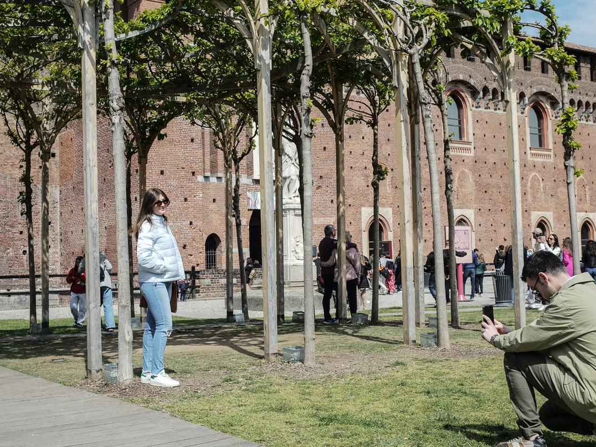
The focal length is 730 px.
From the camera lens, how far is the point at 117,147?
6.65m

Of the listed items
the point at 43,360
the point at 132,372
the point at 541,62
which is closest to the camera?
the point at 132,372

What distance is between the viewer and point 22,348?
10037 mm

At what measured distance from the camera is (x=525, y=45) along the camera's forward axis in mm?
9146

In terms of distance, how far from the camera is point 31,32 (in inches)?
456

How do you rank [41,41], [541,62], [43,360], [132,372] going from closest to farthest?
[132,372] < [43,360] < [41,41] < [541,62]

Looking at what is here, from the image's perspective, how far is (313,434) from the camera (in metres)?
4.65

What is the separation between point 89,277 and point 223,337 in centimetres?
460

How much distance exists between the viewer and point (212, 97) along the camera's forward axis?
41.2ft

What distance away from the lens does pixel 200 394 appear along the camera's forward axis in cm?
611

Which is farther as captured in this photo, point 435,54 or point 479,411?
point 435,54

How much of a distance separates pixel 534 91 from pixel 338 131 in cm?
3067

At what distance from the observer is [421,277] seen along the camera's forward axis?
9689mm

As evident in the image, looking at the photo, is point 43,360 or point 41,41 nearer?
point 43,360

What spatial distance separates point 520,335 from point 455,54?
35.4 metres

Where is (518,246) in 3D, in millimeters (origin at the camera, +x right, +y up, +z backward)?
(2866, -298, -9602)

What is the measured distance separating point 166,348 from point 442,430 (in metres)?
5.56

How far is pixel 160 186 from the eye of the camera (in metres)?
27.7

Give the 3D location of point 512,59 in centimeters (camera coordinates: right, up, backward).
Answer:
(287, 220, -988)

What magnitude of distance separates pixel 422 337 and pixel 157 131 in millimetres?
6880

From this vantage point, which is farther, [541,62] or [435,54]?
[541,62]

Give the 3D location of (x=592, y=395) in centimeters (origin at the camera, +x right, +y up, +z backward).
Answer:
(150, -87, -376)

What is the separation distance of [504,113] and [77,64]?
98.6 ft
